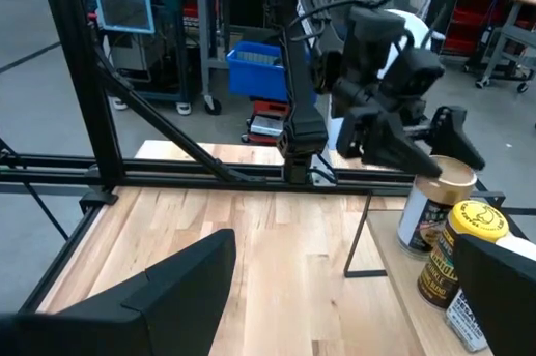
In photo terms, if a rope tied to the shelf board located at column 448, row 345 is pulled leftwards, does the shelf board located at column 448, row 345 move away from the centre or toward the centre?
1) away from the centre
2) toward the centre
2
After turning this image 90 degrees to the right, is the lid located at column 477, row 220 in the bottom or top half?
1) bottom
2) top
1
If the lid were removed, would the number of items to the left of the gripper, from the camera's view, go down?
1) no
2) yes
1
